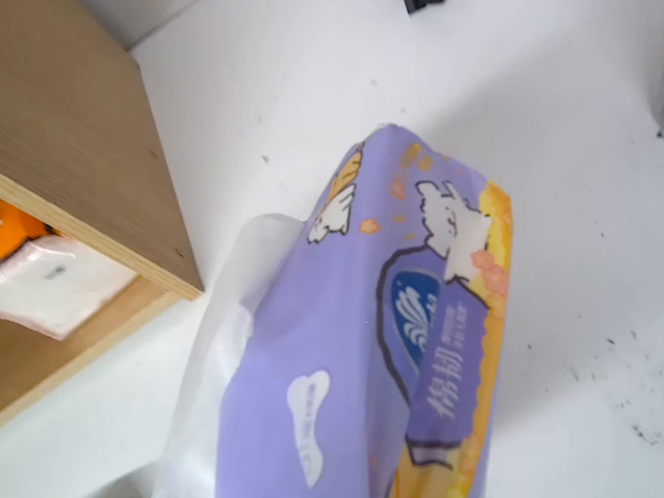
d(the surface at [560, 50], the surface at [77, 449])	0.385 metres.
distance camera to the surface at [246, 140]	0.384 metres.
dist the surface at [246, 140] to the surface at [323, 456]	0.321 metres.
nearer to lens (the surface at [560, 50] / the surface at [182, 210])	The surface at [560, 50].
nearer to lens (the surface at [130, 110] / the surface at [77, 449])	The surface at [77, 449].
